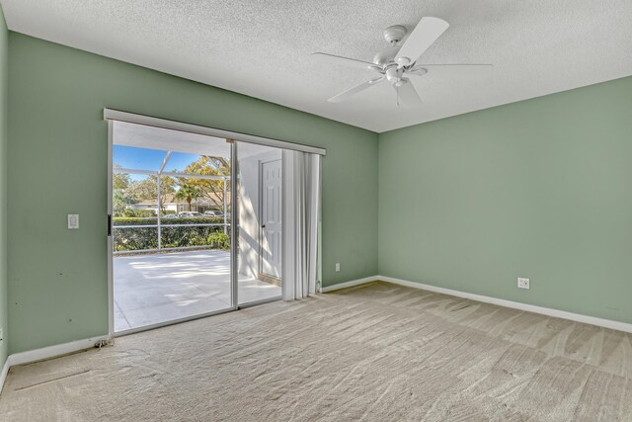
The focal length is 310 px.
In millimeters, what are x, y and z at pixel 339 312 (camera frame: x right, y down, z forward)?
(269, 1179, 3637)

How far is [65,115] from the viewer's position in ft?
8.45

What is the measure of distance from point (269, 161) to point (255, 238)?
1323mm

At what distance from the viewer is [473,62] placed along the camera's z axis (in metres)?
2.79

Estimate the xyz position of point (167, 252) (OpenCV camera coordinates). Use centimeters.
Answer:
(-329, 92, 695)

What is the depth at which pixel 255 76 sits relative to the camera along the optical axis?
10.3ft

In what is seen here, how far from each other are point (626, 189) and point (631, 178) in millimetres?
110

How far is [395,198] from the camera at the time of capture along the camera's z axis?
16.7 feet

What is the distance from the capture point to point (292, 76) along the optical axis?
3.13 m

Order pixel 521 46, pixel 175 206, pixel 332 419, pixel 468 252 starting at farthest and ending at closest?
pixel 175 206
pixel 468 252
pixel 521 46
pixel 332 419

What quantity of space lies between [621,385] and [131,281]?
572 cm

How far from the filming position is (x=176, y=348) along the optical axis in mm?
2697

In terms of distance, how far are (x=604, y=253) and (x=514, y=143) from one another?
58.4 inches

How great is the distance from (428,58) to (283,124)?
76.4 inches

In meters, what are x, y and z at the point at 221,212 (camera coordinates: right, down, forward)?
(-2.07, 0.04, 6.88)

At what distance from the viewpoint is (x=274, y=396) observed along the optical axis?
6.62 ft

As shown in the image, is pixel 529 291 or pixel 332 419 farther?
pixel 529 291

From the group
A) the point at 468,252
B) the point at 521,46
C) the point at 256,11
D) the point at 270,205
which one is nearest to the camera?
the point at 256,11

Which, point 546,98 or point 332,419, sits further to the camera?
point 546,98

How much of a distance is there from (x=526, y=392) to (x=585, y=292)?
1958 millimetres

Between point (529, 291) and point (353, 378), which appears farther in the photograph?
point (529, 291)

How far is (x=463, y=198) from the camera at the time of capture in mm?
4289

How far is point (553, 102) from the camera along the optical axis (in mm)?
3516
